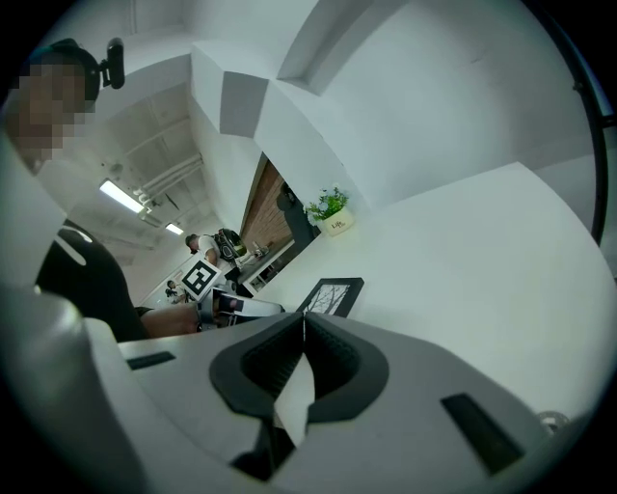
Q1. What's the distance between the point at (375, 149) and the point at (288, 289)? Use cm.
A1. 53.8

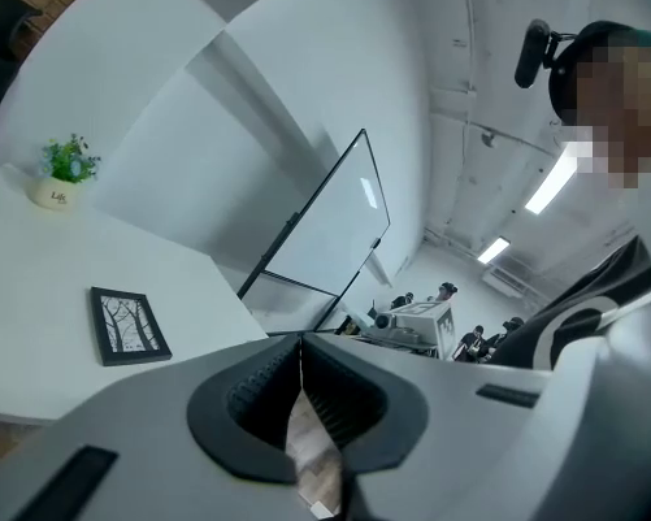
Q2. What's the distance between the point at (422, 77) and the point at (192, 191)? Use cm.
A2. 216.4

